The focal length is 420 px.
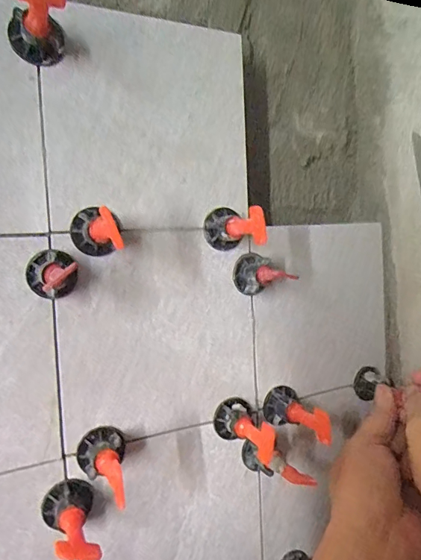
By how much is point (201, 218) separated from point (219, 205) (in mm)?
18

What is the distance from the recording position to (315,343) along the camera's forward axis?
37.3cm

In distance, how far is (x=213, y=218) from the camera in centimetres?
31.9

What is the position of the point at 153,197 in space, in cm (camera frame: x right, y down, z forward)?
(-4.1, -5.9, 29.8)

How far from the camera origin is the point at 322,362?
37.7cm

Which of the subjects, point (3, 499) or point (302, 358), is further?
point (302, 358)

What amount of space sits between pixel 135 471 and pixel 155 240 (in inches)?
6.52

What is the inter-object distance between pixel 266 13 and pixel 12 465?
1.340 feet

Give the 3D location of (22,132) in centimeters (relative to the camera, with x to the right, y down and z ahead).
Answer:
(-11.7, -9.2, 25.9)

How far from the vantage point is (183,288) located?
0.31 metres

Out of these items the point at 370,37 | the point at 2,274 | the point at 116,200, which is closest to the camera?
the point at 2,274

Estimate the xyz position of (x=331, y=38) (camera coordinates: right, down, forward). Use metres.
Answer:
(0.118, -0.235, 0.405)

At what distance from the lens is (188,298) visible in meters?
0.31

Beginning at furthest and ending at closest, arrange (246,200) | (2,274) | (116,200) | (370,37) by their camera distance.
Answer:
(370,37) > (246,200) > (116,200) > (2,274)

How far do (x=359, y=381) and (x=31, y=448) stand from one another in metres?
0.28

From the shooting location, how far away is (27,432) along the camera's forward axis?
26.9 cm

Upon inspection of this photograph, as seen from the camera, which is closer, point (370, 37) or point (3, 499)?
point (3, 499)

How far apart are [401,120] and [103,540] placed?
42.0 cm

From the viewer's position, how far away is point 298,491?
37.1cm

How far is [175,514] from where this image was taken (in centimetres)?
31.8

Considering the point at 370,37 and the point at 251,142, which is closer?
the point at 251,142

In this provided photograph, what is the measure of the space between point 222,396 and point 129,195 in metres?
0.17

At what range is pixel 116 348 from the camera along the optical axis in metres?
0.29
